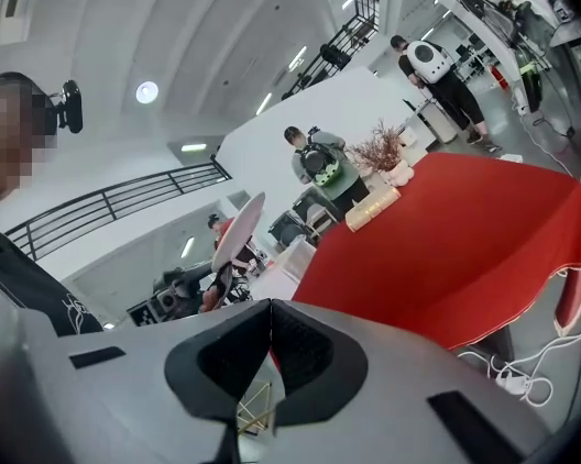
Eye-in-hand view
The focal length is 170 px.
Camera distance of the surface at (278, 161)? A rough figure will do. I'd say 11 feet.
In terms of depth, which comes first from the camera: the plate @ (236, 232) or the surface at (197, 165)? The plate @ (236, 232), I think.
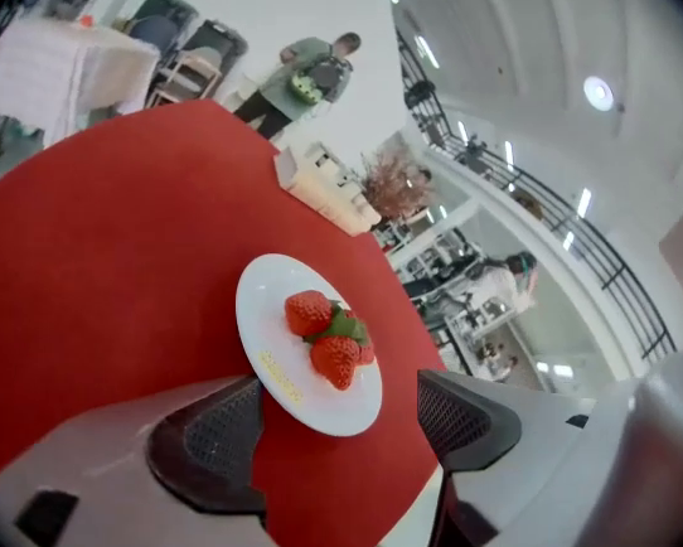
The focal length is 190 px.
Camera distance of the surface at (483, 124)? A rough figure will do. I'd say 11 feet.
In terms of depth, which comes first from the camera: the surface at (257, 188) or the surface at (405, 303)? The surface at (257, 188), I think.
